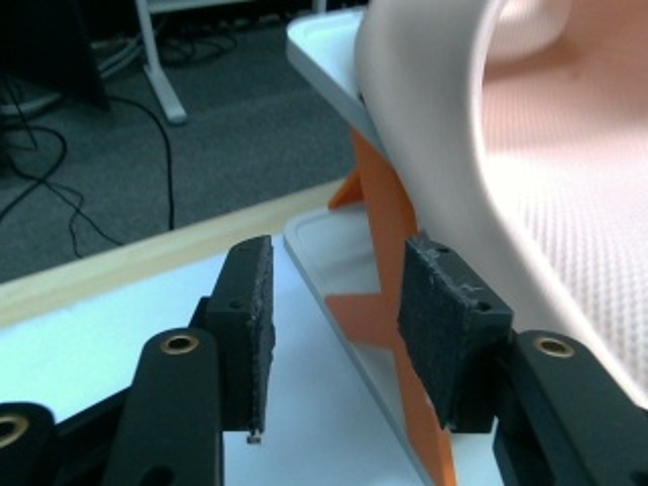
Operator: What's the additional depth of the surface at (272, 207) compared with the surface at (373, 158)?
(a) 65 centimeters
(b) 22 centimeters
(c) 113 centimeters
(d) 38 centimeters
Robot: b
Operator: What's the additional depth of the surface at (71, 47) compared with the surface at (401, 71)?
(a) 209 centimeters
(b) 111 centimeters
Robot: b
Operator: What's the additional depth of the surface at (511, 55) compared with the surface at (434, 73)?
(a) 5 centimeters
(b) 10 centimeters
Robot: a
